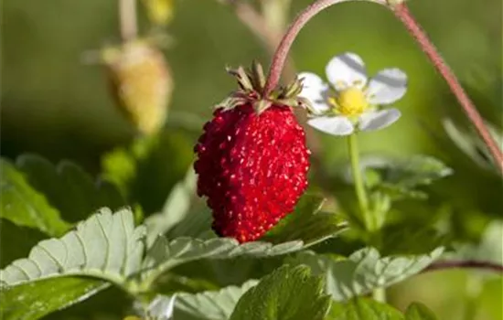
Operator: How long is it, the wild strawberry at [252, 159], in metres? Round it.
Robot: Roughly 0.02 m.
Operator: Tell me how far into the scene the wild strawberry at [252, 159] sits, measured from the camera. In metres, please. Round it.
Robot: Roughly 0.26 m.
